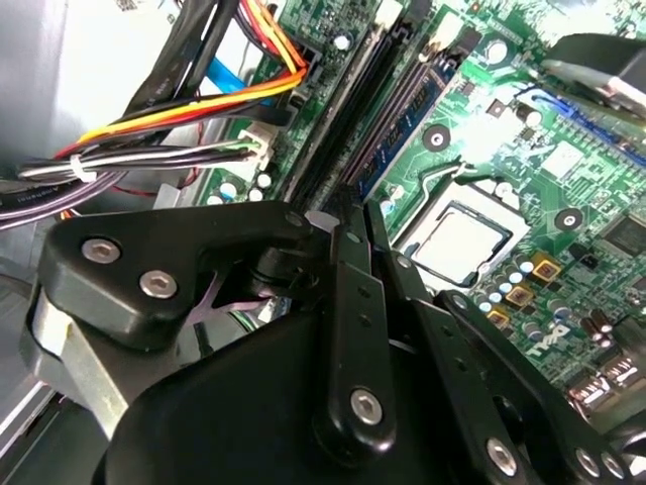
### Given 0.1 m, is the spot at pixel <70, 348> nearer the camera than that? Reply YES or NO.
YES

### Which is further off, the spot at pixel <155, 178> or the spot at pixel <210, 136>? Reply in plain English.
That's the spot at pixel <155, 178>.

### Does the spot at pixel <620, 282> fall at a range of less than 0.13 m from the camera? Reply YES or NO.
NO

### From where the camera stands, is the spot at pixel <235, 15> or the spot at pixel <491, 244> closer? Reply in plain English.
It's the spot at pixel <235, 15>.

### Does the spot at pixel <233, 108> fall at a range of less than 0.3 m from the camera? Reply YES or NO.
YES

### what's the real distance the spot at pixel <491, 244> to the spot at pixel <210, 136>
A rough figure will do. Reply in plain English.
They're about 0.14 m apart.

